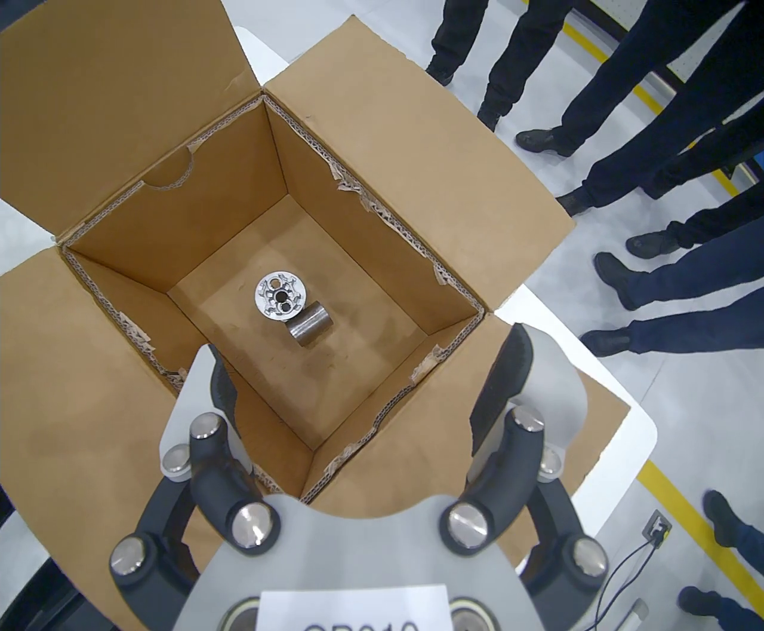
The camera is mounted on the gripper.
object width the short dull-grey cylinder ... 50 mm.
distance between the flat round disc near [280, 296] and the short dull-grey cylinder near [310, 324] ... 48 mm.
